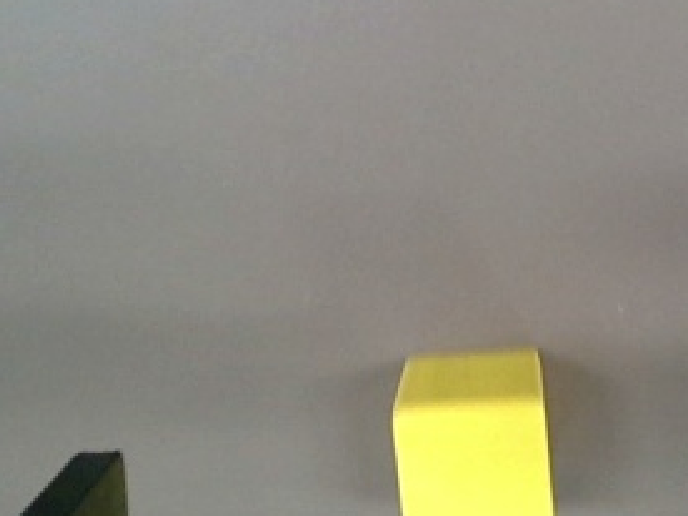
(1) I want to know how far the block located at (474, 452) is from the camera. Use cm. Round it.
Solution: The depth is 31 centimetres.
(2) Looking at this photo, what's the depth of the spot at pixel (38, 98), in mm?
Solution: Looks like 371 millimetres.
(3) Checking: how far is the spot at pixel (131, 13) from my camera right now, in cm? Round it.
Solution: I'd estimate 36 centimetres.
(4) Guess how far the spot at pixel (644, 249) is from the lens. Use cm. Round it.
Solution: Roughly 34 centimetres from the viewpoint.
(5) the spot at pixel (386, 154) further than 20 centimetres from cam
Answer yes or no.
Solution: Yes.
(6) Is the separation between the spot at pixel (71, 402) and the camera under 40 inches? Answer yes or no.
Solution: Yes.
